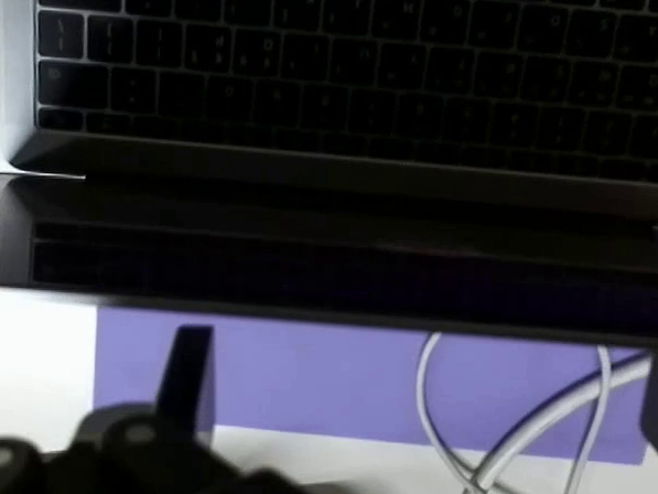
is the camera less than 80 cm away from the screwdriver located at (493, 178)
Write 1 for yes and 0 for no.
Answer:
not in frame
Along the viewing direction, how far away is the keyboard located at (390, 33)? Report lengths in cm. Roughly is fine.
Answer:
around 32 cm
